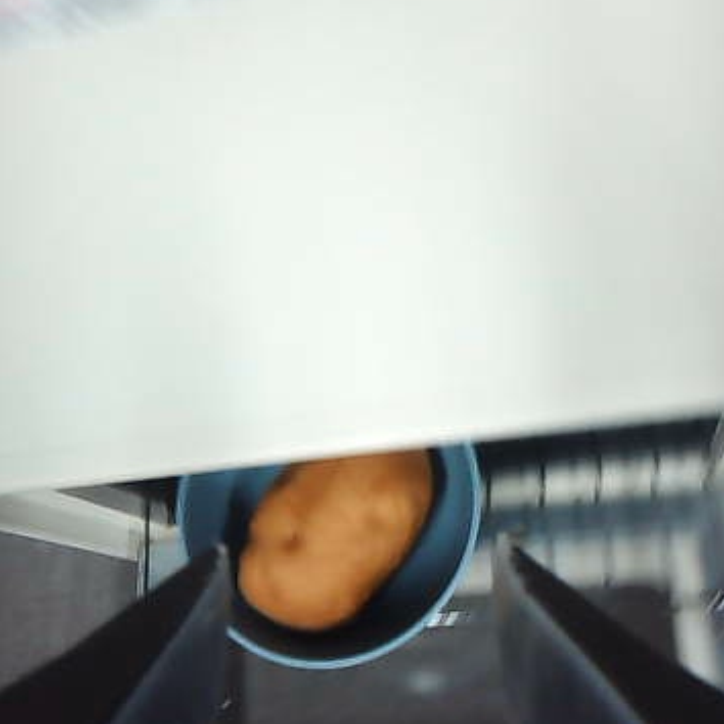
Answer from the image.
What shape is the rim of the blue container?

Round

From the wrist camera view, how far is the potato at (336, 536) from the fingertips?

21 centimetres

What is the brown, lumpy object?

It looks like a potato.

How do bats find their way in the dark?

By echolocation

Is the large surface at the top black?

White

